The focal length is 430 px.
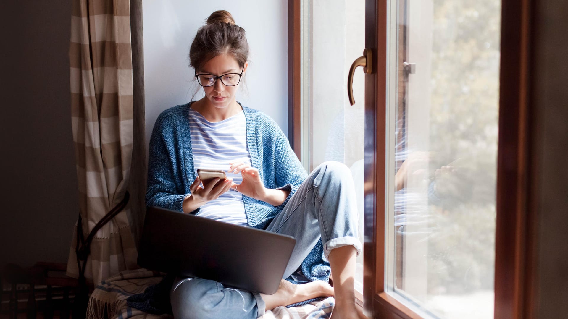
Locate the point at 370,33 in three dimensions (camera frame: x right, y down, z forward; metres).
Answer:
(0.22, -0.33, 1.10)

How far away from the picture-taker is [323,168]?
3.88ft

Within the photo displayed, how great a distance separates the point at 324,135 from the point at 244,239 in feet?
2.35

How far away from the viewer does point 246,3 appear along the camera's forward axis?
171 centimetres

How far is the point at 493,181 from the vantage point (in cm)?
73

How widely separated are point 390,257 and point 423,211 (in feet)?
0.66

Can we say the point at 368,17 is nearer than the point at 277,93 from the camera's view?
Yes

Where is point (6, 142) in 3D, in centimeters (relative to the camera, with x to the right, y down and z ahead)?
(-123, -7, 189)

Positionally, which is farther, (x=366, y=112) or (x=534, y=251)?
(x=366, y=112)

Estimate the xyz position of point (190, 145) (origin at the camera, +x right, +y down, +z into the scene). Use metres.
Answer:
(-0.32, -0.05, 1.44)

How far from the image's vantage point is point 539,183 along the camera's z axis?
612 mm

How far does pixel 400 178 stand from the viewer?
41.3 inches

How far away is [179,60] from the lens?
5.39ft

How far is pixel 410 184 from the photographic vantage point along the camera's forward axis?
101cm

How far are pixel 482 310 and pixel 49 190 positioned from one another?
1873mm

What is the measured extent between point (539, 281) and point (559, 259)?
5cm

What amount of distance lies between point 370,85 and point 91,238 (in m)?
1.07

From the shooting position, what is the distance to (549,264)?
0.60m

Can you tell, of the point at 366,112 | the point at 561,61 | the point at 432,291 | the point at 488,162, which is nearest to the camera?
the point at 561,61

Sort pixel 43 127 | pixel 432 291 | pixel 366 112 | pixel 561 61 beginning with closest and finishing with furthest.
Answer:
pixel 561 61 < pixel 432 291 < pixel 366 112 < pixel 43 127

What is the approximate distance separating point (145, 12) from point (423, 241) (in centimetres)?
126

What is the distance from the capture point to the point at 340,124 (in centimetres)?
148

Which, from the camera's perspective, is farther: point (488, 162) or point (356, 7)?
point (356, 7)
